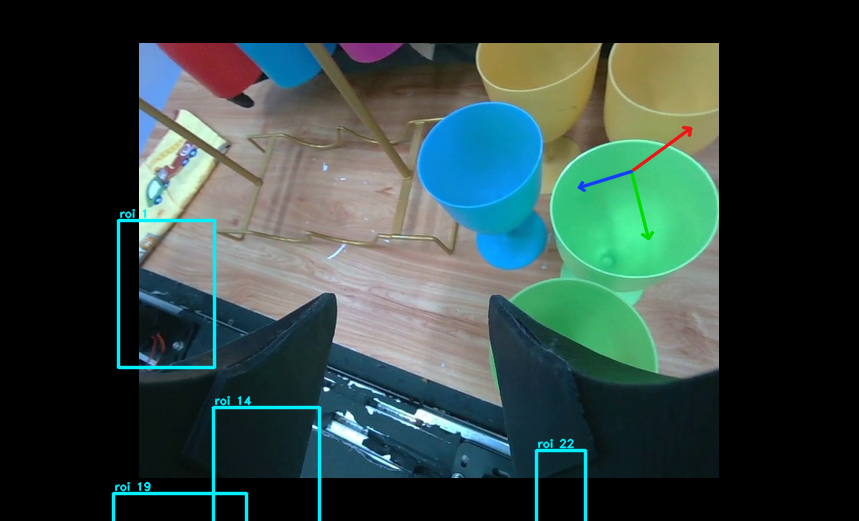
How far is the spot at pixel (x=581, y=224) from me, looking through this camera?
~27.1 centimetres.

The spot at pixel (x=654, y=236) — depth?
~25.0 centimetres.

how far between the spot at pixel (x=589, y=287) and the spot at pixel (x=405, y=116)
~38.2 centimetres.

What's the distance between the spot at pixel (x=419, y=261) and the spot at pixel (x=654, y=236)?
~23.9 centimetres.

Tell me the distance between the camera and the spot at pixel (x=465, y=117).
~25.7 centimetres.

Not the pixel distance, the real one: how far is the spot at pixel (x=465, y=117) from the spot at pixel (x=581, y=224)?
~12.0 centimetres.

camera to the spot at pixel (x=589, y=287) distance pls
~19.1 centimetres.

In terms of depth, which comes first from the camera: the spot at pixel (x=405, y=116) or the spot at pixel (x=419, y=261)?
The spot at pixel (x=419, y=261).

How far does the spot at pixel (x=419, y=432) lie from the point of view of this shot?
~36.1 centimetres.

